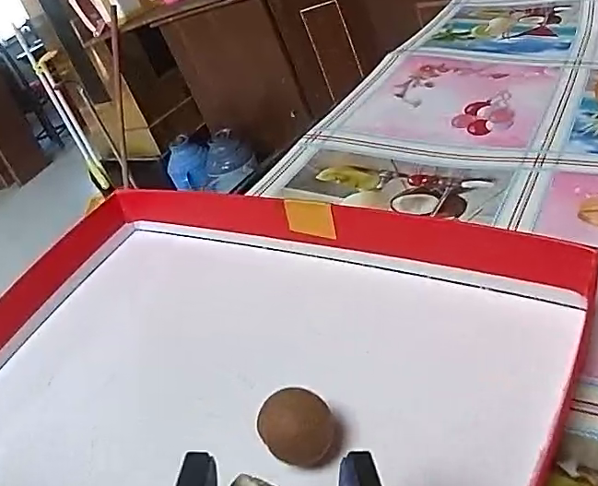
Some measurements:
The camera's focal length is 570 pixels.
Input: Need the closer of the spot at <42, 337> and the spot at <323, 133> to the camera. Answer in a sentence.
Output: It looks like the spot at <42, 337> is nearer.
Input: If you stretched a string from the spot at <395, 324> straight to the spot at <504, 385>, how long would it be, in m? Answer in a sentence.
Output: My estimate is 0.051m.
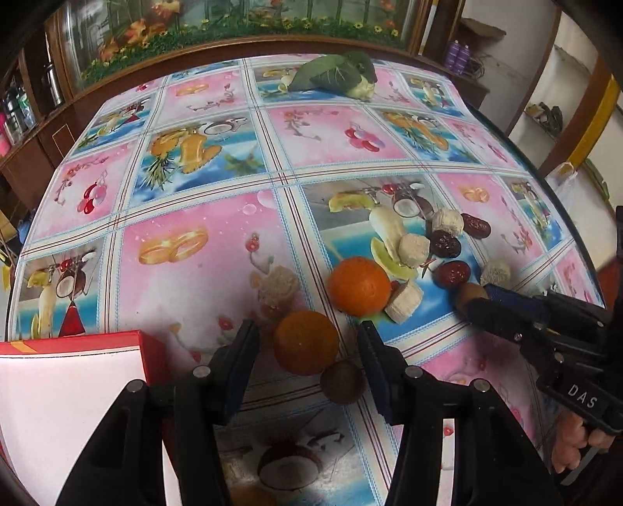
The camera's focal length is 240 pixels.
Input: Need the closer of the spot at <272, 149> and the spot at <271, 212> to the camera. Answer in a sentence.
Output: It looks like the spot at <271, 212> is nearer.
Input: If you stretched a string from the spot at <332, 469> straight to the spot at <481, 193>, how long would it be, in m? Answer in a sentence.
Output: My estimate is 0.291m.
